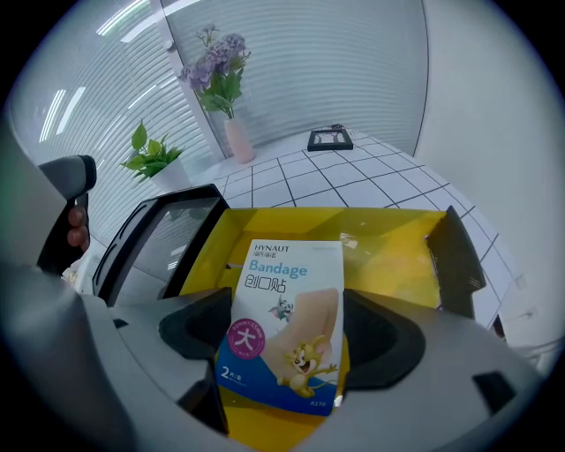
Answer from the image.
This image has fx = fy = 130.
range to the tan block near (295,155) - not found
